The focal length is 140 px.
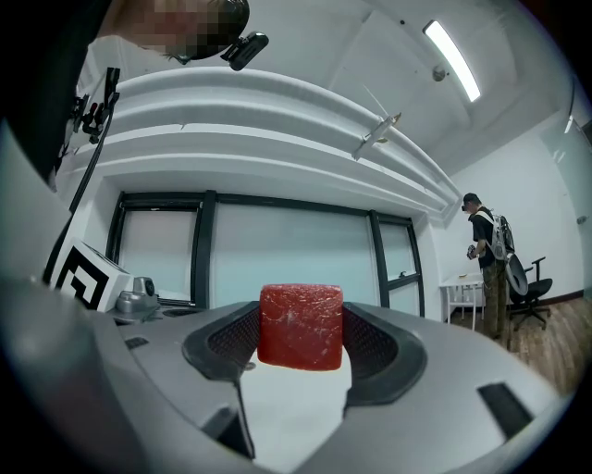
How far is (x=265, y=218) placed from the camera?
1.175 meters

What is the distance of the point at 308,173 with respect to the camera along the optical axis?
3.349 ft

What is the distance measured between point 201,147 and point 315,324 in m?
1.185

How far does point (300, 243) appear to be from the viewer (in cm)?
122.4

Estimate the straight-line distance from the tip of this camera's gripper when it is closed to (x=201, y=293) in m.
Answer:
0.989

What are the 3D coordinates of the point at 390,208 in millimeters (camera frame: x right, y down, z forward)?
(1131, -343, 1492)

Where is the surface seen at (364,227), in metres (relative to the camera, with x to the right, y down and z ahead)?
(0.788, -0.114, 1.532)

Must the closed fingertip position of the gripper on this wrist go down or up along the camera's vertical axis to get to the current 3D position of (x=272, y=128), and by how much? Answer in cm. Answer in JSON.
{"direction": "up", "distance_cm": 72.1}

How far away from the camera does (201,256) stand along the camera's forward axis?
0.853 m

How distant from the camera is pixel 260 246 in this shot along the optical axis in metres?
1.104

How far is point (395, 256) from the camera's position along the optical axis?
5.277 ft

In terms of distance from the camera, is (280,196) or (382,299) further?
(382,299)

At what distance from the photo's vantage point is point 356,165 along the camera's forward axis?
3.650ft

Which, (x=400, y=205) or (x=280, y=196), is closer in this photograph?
(x=280, y=196)

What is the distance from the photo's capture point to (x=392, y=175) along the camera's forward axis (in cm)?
125.2

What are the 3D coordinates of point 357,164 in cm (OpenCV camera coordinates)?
(53.5, -64.5, 110.3)

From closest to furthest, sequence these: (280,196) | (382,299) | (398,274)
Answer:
(280,196) → (382,299) → (398,274)

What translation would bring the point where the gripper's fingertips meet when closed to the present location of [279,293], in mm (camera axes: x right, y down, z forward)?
(-7, -7, 1)

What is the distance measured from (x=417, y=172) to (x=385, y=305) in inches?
56.97

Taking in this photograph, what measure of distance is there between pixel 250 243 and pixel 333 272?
787 millimetres

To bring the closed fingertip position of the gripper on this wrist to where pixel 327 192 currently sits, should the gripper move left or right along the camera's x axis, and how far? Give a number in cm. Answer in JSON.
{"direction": "right", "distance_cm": 26.7}

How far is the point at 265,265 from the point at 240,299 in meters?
0.320

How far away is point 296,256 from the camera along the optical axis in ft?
3.872

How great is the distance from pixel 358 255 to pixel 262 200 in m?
1.100

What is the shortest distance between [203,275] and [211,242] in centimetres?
26.3

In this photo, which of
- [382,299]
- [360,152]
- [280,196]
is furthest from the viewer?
[382,299]

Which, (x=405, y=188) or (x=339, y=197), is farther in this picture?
(x=405, y=188)
